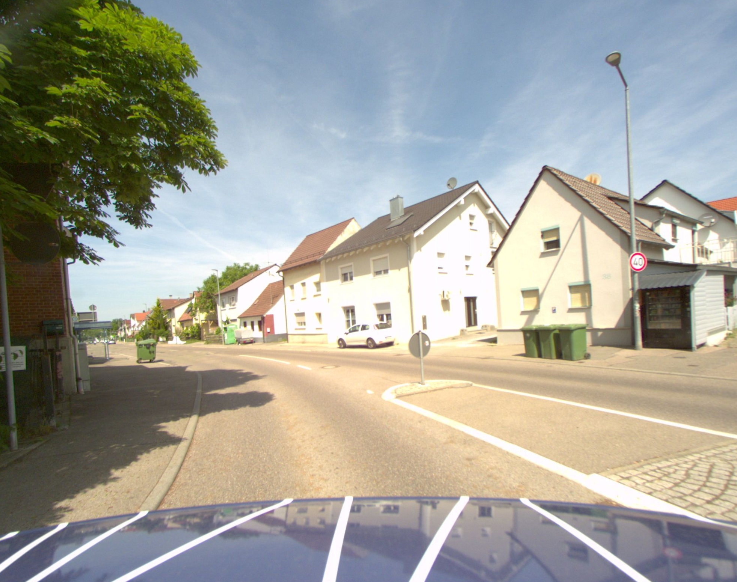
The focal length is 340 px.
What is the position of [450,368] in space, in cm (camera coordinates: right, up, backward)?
(273, -261, -1145)

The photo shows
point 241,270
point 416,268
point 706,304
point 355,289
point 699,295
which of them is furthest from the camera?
point 241,270

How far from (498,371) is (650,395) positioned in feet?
12.7

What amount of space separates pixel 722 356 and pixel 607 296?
3467 millimetres

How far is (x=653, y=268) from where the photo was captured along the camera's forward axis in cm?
1195

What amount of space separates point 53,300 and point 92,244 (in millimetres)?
4662

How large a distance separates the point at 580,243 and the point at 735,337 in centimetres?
585

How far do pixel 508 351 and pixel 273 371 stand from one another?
9.55 m

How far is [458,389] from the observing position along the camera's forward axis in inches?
305

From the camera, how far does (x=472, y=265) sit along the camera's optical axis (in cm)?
2287

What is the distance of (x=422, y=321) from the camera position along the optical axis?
18880 mm

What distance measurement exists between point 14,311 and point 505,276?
54.3ft

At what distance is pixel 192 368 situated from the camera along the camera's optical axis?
16431 mm

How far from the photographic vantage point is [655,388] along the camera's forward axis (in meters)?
7.16

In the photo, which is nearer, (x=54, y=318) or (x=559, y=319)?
(x=54, y=318)

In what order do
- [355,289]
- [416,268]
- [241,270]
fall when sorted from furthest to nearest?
[241,270]
[355,289]
[416,268]

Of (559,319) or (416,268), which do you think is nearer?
(559,319)

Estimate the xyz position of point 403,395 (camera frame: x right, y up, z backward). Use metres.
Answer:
(0.75, -2.29, -7.32)

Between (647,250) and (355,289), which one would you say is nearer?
(647,250)

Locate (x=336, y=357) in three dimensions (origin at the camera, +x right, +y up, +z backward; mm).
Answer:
(-1624, -3307, -16623)

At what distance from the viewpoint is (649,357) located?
1050cm

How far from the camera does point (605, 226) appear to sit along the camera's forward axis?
42.1 feet

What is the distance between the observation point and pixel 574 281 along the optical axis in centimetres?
1355
